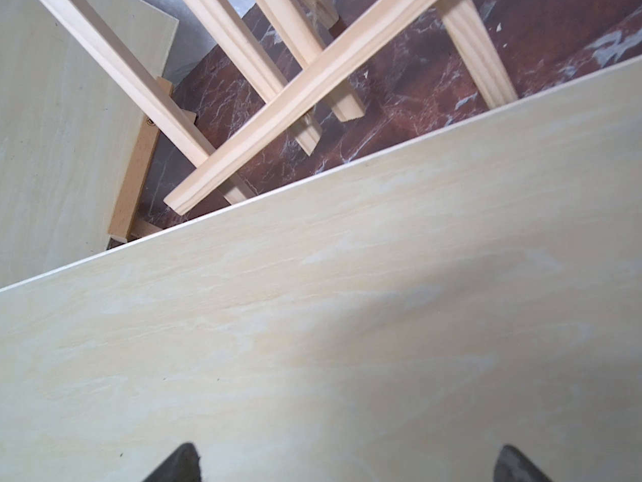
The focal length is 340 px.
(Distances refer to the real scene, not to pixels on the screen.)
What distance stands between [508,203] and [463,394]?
0.086 metres

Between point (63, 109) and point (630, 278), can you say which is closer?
point (630, 278)

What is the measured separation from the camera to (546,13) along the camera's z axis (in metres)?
0.202

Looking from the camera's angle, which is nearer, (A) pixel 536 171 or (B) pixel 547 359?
(B) pixel 547 359

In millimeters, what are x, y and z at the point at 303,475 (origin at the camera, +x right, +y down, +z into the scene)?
(-8, 100, 151)

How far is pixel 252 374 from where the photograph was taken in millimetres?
180

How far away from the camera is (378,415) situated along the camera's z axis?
0.148 metres

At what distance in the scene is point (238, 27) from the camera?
0.193m

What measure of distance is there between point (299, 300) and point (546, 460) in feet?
0.415

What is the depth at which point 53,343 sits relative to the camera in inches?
9.40

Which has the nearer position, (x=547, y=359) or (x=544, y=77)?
(x=547, y=359)

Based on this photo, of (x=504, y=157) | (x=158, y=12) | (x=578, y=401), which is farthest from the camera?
(x=158, y=12)

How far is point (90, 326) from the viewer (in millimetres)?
234

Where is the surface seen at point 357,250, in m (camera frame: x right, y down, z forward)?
(0.020, 0.005, 0.185)

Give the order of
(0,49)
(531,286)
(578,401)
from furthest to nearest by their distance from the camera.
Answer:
(0,49)
(531,286)
(578,401)

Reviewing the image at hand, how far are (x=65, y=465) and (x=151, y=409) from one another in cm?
5.8

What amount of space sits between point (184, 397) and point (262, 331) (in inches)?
2.16

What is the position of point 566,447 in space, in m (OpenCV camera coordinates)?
(0.091, 0.071, 0.116)

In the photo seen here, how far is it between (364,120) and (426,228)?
13.0 centimetres

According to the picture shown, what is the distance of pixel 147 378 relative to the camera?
20.2 centimetres

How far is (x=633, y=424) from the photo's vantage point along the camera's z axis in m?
0.110

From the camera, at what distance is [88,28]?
19.5 cm

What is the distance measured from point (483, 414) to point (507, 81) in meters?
0.160
